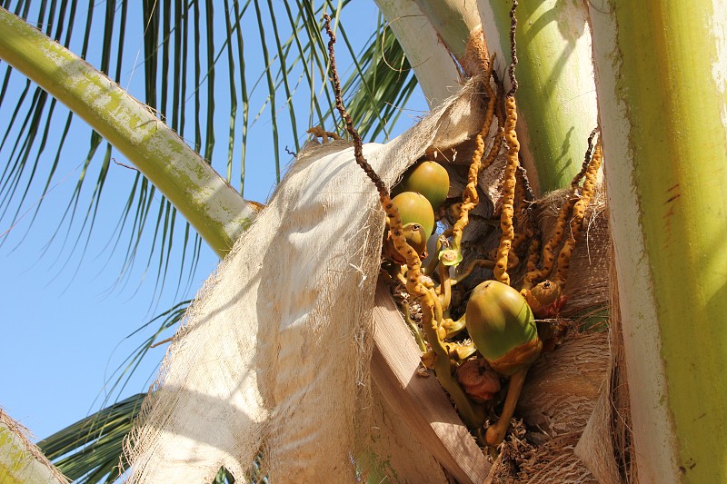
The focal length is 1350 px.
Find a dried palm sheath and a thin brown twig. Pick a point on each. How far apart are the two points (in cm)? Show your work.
Dried palm sheath: pixel (291, 332), depth ≈ 197.2 cm
Thin brown twig: pixel (347, 118), depth ≈ 179.0 cm
Gap across the image ≈ 30.8 cm
Depth gap = 197.2 - 179.0 = 18.2 cm
Straight-line distance = sqrt(gap across the image^2 + depth gap^2) = sqrt(30.8^2 + 18.2^2) = 35.8 cm
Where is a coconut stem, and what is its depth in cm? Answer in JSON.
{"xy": [507, 409], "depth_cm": 188.2}
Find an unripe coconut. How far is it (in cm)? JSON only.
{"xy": [502, 327], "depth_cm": 182.2}
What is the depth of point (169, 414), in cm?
201.2
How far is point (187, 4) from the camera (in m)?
2.73
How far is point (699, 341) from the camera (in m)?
1.56
